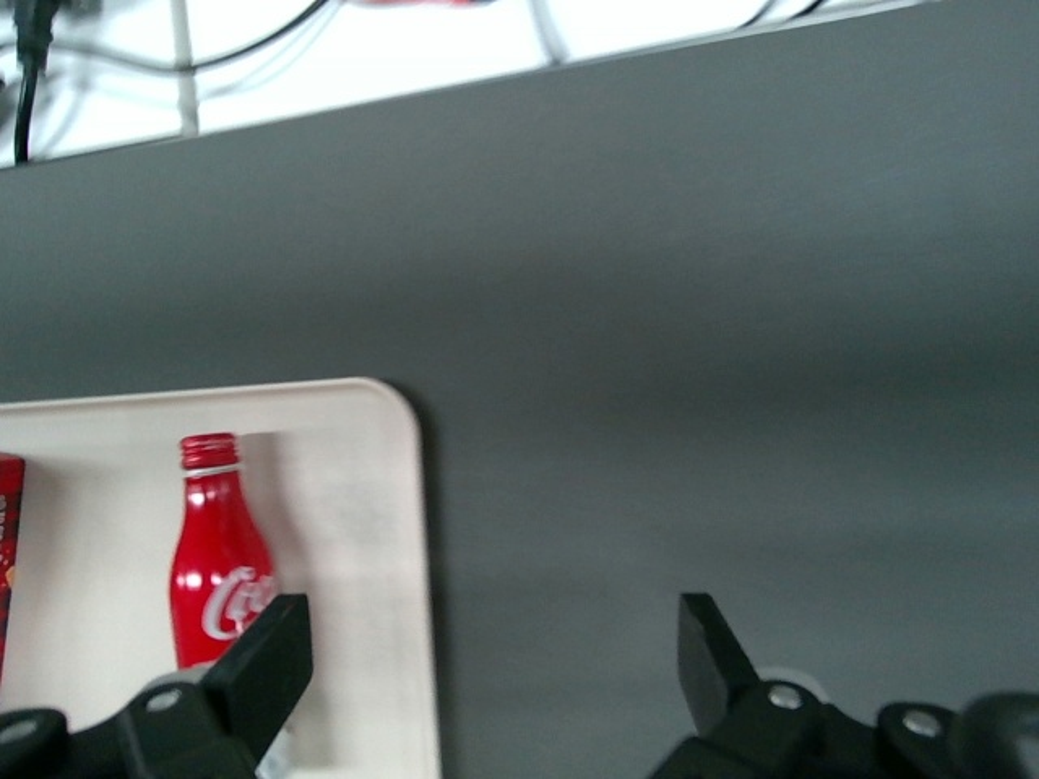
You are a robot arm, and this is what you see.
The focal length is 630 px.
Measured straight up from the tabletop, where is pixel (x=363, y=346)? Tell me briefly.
Its height is 0.0 cm.
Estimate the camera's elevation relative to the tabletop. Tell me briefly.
The camera is at 33.0 cm.
